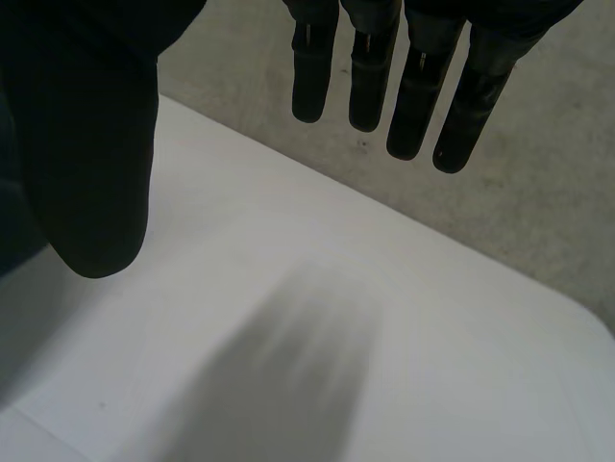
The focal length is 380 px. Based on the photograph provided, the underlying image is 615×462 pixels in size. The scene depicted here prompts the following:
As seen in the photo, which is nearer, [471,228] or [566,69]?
[566,69]

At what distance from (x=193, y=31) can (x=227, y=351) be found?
60.8cm

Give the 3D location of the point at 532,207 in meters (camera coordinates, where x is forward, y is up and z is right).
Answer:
(0.572, 0.031, 0.348)

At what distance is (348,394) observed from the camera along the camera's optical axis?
0.846 ft

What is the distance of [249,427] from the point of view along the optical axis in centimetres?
21.2

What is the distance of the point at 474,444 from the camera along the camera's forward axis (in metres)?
0.26

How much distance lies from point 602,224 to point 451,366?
0.40 meters

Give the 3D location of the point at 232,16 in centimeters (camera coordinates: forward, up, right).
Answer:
(63.0, 35.3, -12.1)

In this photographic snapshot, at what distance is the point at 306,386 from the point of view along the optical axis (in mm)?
251

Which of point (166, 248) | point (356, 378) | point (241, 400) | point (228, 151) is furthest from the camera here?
point (228, 151)

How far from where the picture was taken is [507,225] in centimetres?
59.3

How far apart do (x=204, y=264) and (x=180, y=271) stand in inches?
0.95

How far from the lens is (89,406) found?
0.19 m

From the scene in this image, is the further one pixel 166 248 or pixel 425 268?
pixel 425 268

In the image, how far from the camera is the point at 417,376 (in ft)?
0.98

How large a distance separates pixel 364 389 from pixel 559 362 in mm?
270

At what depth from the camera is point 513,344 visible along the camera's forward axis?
400mm

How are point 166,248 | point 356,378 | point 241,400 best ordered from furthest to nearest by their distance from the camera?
1. point 166,248
2. point 356,378
3. point 241,400

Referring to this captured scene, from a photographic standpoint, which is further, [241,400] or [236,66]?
[236,66]

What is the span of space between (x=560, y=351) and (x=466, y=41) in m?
0.42

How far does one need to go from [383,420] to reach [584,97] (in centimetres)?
51.3

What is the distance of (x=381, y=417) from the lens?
25.1 cm

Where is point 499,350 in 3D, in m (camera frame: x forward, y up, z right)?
(0.377, -0.123, 0.196)
